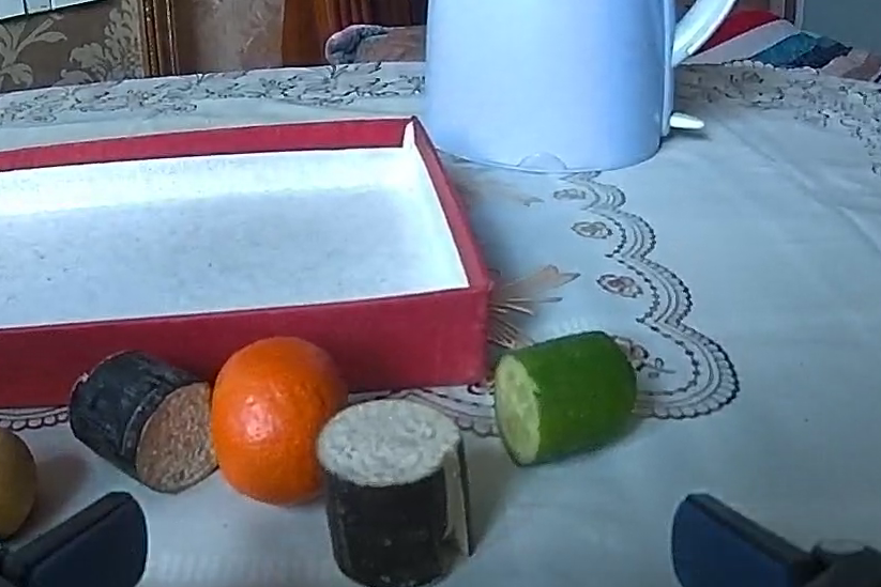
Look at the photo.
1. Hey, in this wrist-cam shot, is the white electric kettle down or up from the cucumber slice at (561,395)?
up
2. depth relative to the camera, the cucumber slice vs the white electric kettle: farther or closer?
closer
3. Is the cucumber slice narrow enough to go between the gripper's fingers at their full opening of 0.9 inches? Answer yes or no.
No
